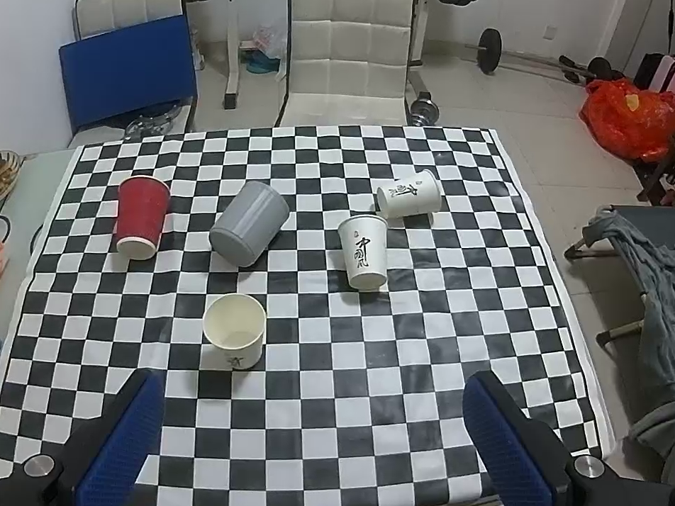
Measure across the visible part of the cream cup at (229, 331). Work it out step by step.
Physical size: about 7.5 cm
Edge pixels: (203, 331), (266, 331)
Size in pixels = 266 - 203 = 63 px
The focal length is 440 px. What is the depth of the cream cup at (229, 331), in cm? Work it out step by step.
Distance from the camera = focal length * physical size / size in pixels = 440 * 7.5 / 63 = 52.4 cm
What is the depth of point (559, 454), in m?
0.08
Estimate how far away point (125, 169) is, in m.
0.78
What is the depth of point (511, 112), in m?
2.21
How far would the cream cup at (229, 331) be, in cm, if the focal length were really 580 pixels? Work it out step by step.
Distance from the camera = focal length * physical size / size in pixels = 580 * 7.5 / 63 = 69.0 cm
